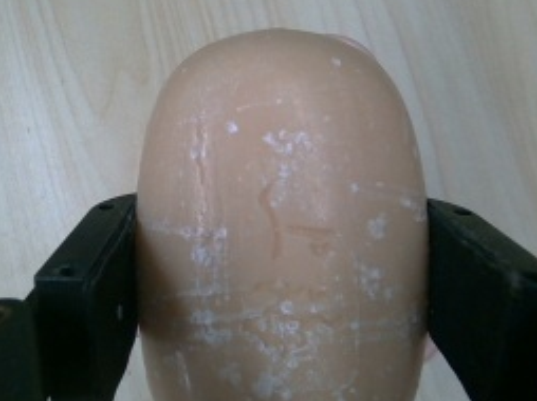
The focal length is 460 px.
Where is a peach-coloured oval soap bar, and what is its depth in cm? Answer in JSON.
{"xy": [280, 207], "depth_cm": 7.3}
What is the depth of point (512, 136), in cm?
19.5
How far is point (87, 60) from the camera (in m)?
0.205
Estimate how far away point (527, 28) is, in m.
0.201
